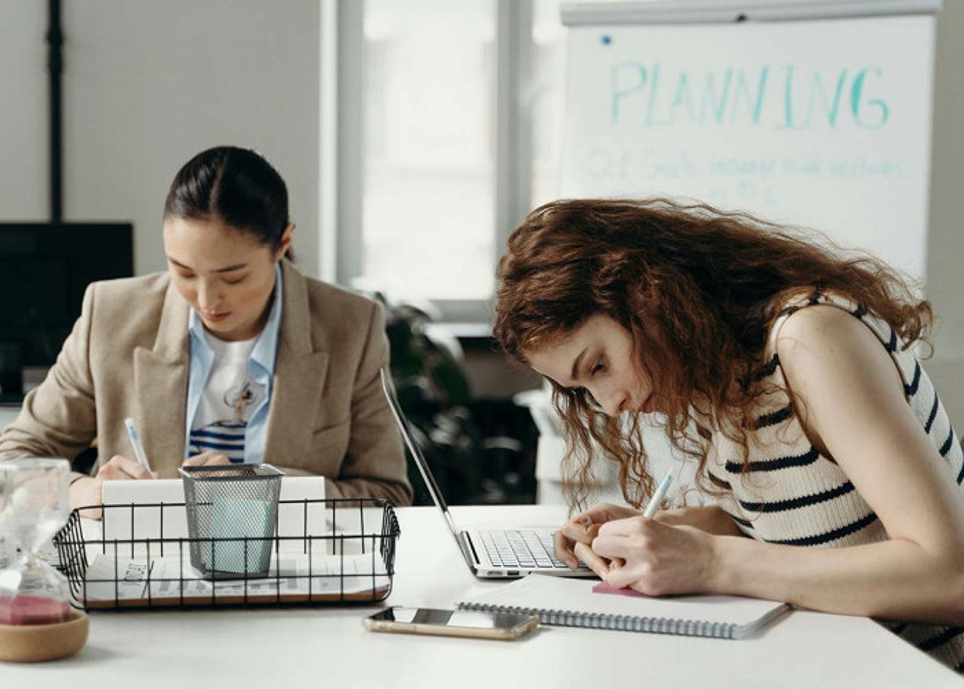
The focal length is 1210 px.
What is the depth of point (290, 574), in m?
1.231
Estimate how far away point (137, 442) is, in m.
1.718
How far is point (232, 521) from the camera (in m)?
1.230
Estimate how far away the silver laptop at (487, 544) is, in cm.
141.6
